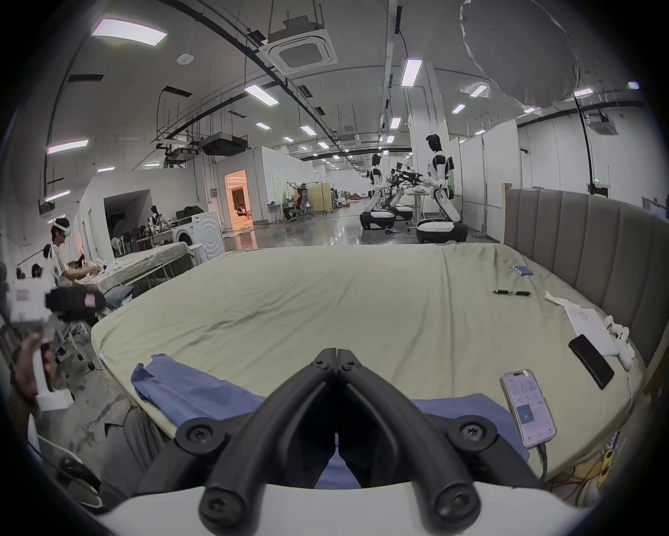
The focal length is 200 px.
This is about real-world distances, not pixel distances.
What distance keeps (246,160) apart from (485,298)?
27.419 feet

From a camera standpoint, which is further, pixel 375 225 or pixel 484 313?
pixel 375 225

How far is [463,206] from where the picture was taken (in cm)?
347.9

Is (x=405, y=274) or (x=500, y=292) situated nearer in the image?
(x=500, y=292)

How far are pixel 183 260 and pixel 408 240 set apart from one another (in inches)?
123.91

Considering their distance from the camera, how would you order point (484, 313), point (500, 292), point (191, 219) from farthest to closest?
point (191, 219) > point (500, 292) > point (484, 313)

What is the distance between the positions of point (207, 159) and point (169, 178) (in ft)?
5.87

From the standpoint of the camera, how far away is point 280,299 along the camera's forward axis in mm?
605

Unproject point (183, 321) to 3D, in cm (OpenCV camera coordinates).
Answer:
(-47.8, 16.8, 49.8)

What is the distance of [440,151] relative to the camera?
2064mm

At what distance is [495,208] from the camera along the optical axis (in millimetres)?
2321

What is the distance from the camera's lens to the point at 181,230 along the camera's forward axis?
7.560ft

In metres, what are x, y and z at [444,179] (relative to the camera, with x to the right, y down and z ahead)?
(1.361, -1.106, 2.064)

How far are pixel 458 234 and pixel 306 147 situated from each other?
26.237 feet

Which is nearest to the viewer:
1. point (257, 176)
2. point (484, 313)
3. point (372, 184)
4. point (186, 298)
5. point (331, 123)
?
point (484, 313)

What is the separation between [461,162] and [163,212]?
8688 mm

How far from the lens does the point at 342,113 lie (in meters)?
7.14

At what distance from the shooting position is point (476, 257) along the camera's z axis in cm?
77.6

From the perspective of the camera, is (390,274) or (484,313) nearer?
(484,313)

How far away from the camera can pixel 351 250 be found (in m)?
1.06

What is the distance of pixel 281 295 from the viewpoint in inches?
24.65

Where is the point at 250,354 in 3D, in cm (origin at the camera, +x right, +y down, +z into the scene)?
(-18.0, 18.4, 37.6)

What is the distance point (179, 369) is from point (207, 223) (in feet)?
9.41
